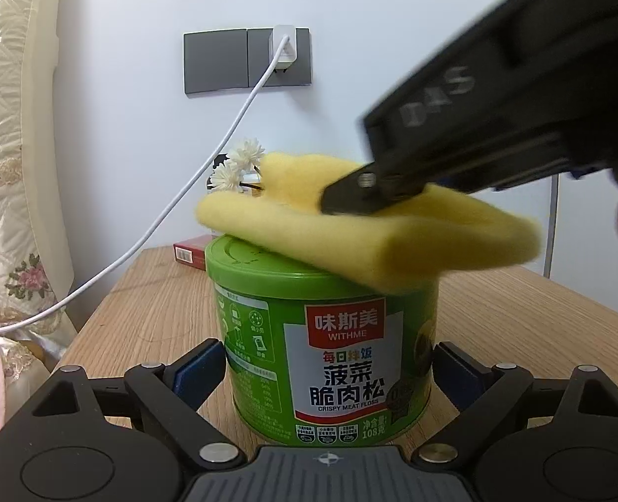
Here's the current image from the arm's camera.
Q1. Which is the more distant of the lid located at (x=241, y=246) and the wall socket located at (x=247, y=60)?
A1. wall socket

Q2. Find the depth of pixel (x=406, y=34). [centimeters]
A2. 48.1

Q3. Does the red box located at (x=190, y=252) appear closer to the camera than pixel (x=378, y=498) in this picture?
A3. no

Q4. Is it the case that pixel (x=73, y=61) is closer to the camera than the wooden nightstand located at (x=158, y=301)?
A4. no

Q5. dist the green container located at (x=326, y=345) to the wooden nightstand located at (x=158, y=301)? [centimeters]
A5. 24.0

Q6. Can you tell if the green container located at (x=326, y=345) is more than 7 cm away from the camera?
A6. yes

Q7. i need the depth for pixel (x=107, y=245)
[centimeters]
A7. 47.0

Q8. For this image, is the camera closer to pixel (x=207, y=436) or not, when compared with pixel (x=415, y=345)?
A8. yes

